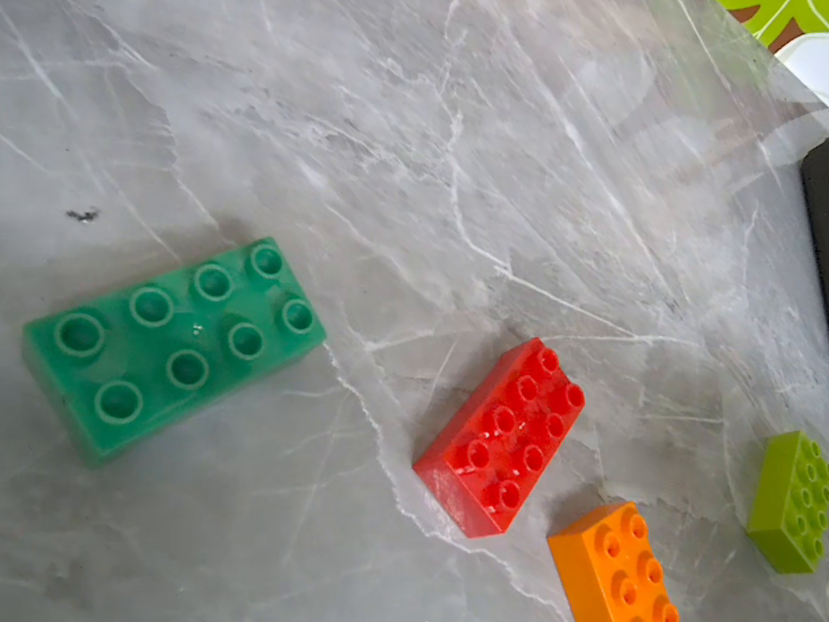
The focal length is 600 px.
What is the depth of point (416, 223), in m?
0.229
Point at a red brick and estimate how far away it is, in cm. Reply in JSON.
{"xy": [500, 438], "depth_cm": 19.8}
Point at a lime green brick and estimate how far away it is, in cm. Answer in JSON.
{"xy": [792, 501], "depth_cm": 30.2}
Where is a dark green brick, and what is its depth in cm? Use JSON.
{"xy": [174, 345], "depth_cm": 14.7}
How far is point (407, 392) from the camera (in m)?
0.207
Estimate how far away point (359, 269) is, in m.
0.208
